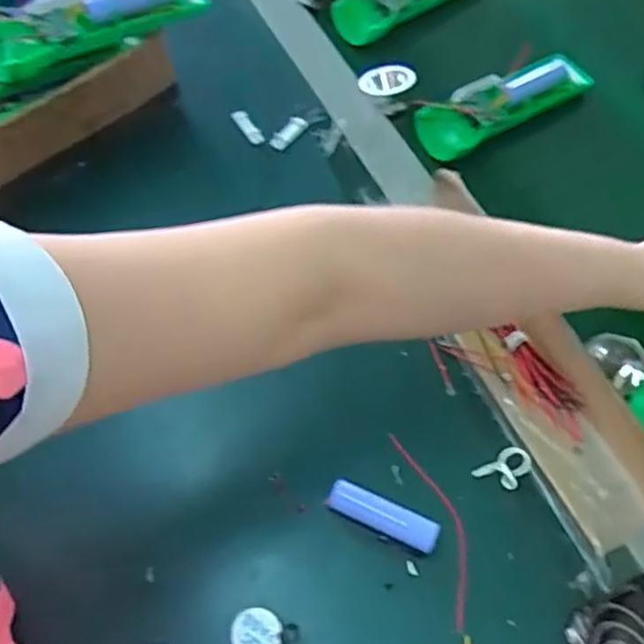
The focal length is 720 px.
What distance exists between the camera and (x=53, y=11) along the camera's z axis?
53.1 centimetres

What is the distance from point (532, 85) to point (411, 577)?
1.381 ft

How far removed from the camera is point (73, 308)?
251mm

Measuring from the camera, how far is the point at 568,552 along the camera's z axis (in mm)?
428

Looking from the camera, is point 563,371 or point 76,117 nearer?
point 563,371

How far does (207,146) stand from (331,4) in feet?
0.59

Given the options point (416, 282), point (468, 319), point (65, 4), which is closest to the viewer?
point (416, 282)

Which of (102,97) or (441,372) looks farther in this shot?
(102,97)

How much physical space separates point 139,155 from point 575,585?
1.522 feet

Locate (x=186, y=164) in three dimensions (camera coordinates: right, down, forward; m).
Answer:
(-0.119, -0.138, 0.629)

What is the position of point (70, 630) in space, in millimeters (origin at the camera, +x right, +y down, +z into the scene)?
(-142, 174, 406)

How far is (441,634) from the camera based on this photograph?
40.7 cm

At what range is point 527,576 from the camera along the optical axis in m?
0.42

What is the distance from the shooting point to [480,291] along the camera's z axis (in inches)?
14.34

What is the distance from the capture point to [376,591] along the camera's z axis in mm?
420

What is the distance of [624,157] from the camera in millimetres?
879

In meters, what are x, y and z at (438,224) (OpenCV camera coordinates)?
(0.057, -0.048, 0.351)

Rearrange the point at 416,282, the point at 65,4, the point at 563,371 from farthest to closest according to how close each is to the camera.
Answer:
1. the point at 65,4
2. the point at 563,371
3. the point at 416,282

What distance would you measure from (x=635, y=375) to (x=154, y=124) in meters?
0.42

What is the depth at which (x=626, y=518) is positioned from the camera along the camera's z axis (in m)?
0.43

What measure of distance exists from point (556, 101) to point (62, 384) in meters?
0.51

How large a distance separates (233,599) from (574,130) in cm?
71.0
